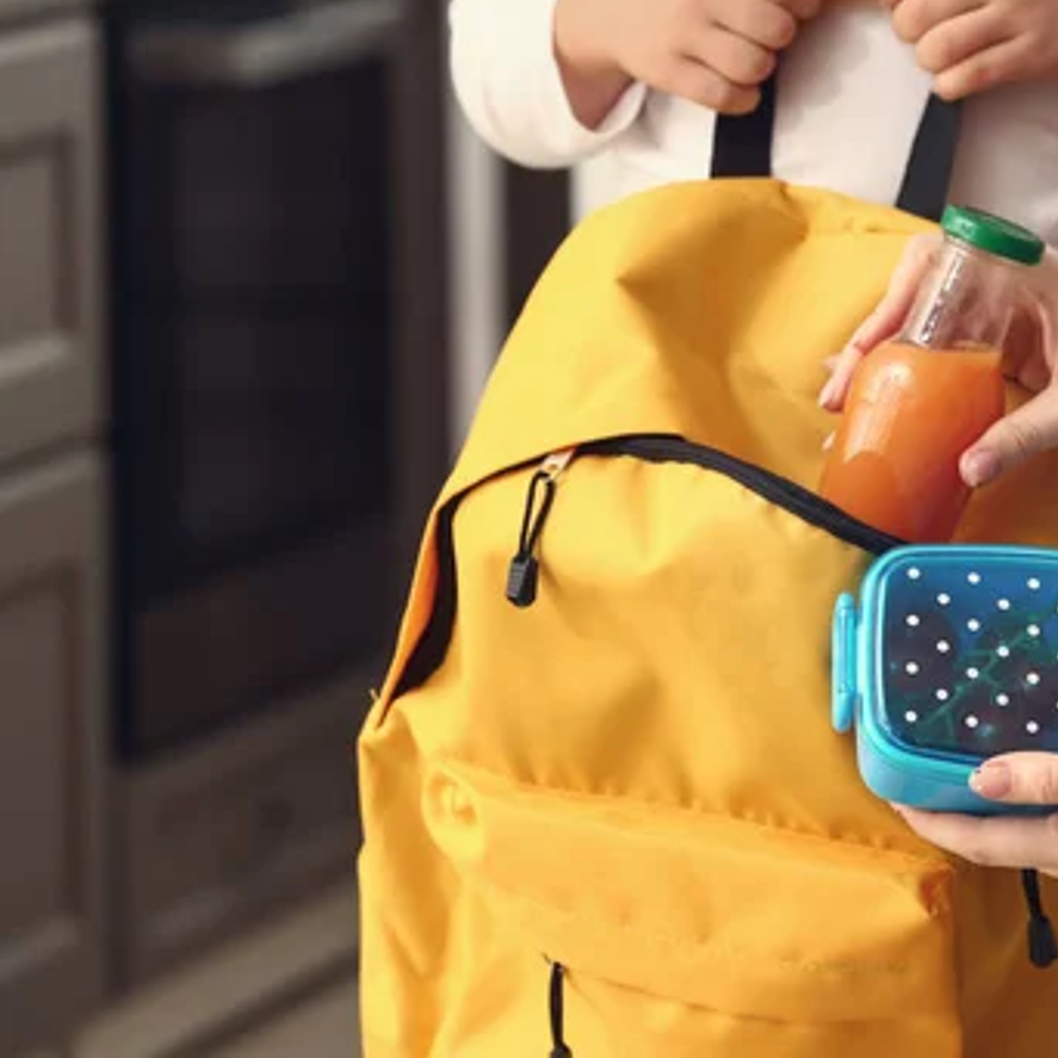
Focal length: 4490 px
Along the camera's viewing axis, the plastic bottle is 1.7 m out.
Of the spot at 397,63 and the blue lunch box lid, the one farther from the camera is the spot at 397,63.
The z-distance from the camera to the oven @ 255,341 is 3.3 m.
